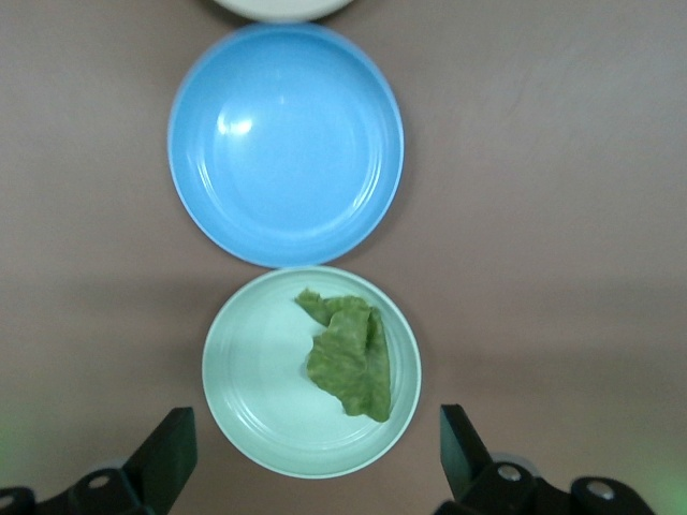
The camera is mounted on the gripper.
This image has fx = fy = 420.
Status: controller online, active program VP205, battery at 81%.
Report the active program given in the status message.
The active program is VP205.

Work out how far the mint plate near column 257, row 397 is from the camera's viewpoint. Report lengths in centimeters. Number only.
41.0

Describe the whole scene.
A blue plate and a pale green plate sit next to each other on a plain brownish surface, with a green leaf lying on the pale green one. The edge of another, whitish round item shows at the top. Two black gripper fingers reach in from the bottom corners.

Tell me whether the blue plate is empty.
Yes, the blue plate is empty.

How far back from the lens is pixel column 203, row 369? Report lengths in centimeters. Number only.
38.8

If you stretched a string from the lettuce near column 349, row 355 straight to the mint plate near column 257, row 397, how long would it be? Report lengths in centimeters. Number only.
10.5

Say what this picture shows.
It shows a view from above of an empty blue plate and a pale green plate holding a leafy green piece, with black gripper fingers at the bottom.

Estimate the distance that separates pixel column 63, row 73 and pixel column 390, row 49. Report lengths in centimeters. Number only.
29.0

